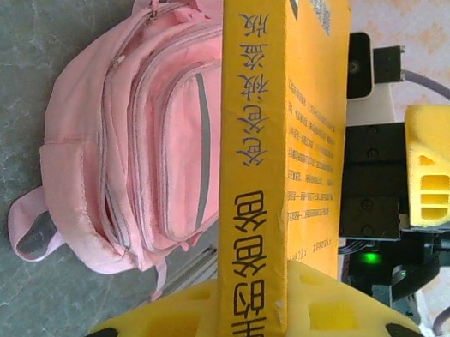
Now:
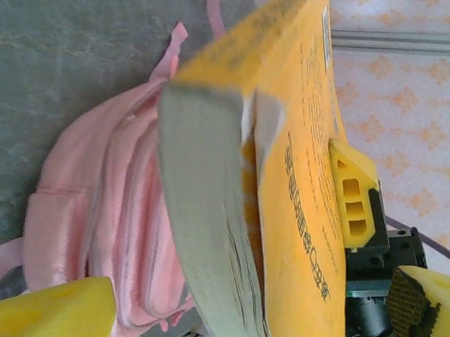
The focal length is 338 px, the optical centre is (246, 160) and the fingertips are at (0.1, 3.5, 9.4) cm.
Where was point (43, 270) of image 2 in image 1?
[68, 214]
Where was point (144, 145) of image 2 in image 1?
[140, 84]
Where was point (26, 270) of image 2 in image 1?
[52, 215]
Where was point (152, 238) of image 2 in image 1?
[161, 173]
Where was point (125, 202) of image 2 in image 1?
[131, 144]
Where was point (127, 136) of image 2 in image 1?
[121, 78]
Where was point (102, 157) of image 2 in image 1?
[100, 102]
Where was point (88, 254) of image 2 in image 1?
[106, 195]
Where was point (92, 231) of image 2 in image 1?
[104, 174]
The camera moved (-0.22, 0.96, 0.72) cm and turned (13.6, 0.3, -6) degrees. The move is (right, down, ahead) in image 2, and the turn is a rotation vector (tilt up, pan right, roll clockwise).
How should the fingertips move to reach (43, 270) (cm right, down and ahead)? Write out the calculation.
Match in image 1: (68, 214)
Lens distortion: small, but the parallax is too slight for a reliable depth
Depth by eye ≈ 27.2 cm
Right of the camera ≈ -16.6 cm
Down from the camera ≈ 9.0 cm
From the fingertips = (right, down, depth) - fingertips = (-16.6, 9.0, 27.2) - (0.1, 3.5, 9.4) = (-16.7, 5.5, 17.8) cm
Between the fingers? no
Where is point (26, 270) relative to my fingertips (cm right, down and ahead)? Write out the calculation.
Match in image 1: (52, 215)
Lens distortion: small, but the parallax is too slight for a reliable depth
Depth by eye ≈ 27.7 cm
Right of the camera ≈ -18.3 cm
Down from the camera ≈ 9.1 cm
From the fingertips = (right, down, depth) - fingertips = (-18.3, 9.1, 27.7) - (0.1, 3.5, 9.4) = (-18.4, 5.6, 18.3) cm
Between the fingers? no
